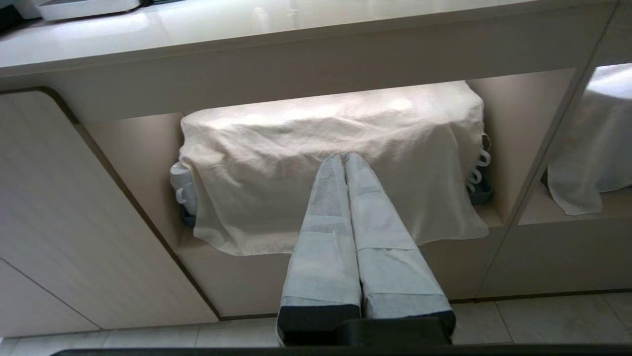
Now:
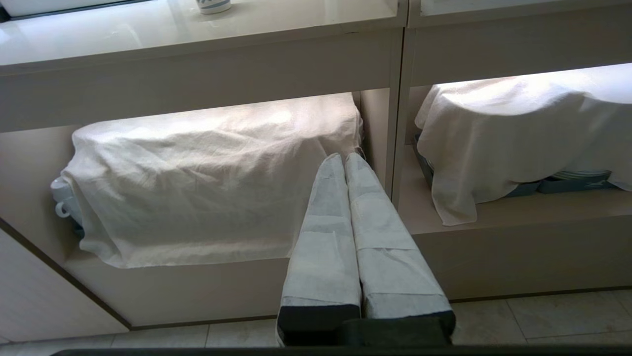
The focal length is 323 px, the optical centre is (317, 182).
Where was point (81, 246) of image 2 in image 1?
[194, 233]
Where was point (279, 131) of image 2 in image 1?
[403, 118]
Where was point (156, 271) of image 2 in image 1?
[267, 260]
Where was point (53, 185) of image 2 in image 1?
[173, 170]
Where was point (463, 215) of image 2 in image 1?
[586, 205]
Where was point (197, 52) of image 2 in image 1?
[404, 28]
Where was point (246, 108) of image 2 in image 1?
[358, 96]
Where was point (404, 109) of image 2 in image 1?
[582, 90]
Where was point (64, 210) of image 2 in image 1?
[183, 197]
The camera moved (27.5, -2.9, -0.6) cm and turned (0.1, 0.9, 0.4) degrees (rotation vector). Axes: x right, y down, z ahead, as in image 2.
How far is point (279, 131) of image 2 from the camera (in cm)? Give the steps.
In image 1: (403, 118)
Lens distortion: small
With the camera's turn undone = (403, 118) rotated by (-0.1, -0.9, -0.4) degrees = (397, 118)
Shift in x = 397 − 279 = 118 px
Pixels from centre = 397 − 317 = 80 px
Depth = (focal length × move right − pixels from centre × move ahead) ÷ shift = (323 × 27.5 − 80 × (-0.6)) ÷ 118 = (8882.5 − (-48)) ÷ 118 = 8930.5 ÷ 118 = 75.7 cm
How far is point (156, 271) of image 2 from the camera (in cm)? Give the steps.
In image 1: (267, 260)
Lens distortion: small
With the camera's turn undone = (267, 260) rotated by (-0.1, -0.9, -0.4) degrees = (262, 261)
Shift in x = 262 − 156 = 106 px
Pixels from centre = 262 − 317 = -55 px
Depth = (focal length × move right − pixels from centre × move ahead) ÷ shift = (323 × 27.5 − (-55) × (-0.6)) ÷ 106 = (8882.5 − 33) ÷ 106 = 8849.5 ÷ 106 = 83.5 cm
